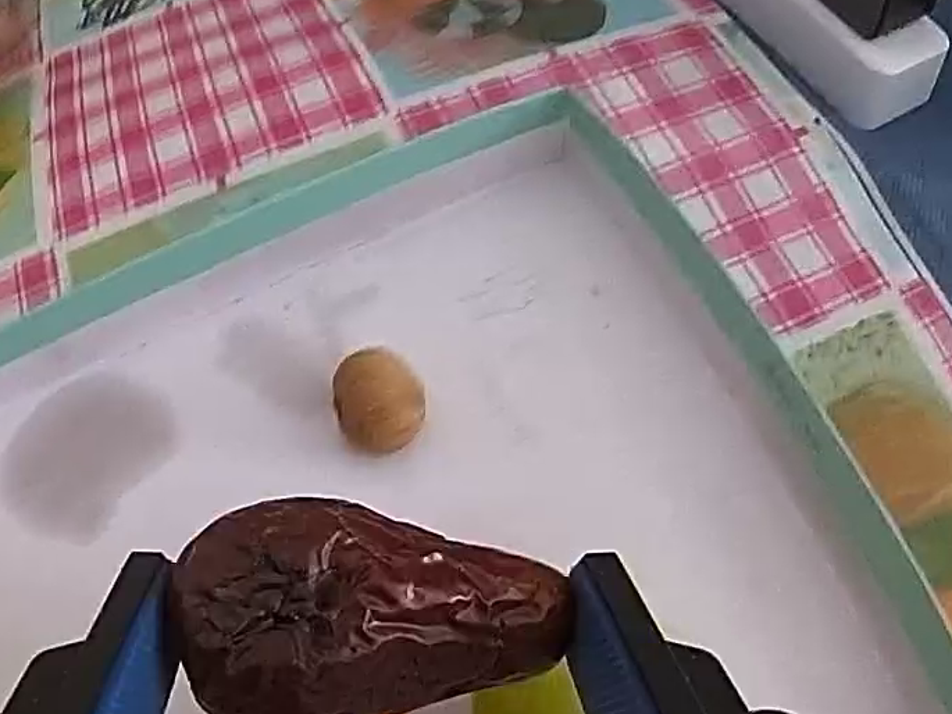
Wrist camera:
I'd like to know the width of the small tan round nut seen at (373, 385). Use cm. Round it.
2
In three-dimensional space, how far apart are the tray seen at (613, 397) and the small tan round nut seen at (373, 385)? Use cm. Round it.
7
